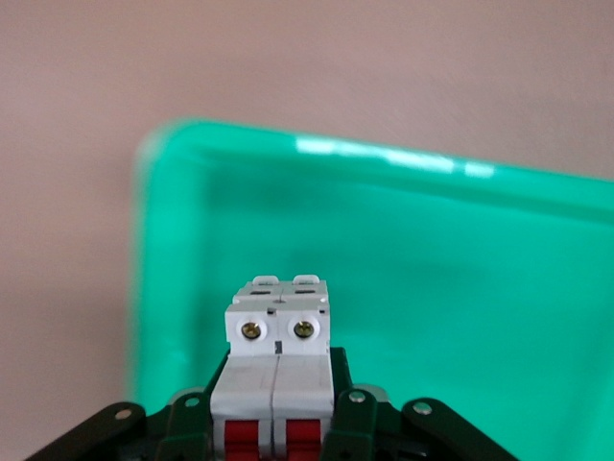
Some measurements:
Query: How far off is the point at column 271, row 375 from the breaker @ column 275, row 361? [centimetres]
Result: I'd say 0.7 cm.
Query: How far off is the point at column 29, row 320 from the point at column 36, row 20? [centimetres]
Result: I'd say 20.3 cm.
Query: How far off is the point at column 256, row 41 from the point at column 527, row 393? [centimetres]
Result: I'd say 28.3 cm.
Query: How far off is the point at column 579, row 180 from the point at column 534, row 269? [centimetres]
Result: I'd say 6.1 cm.
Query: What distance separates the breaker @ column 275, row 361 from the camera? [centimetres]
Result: That's 12.1 cm.
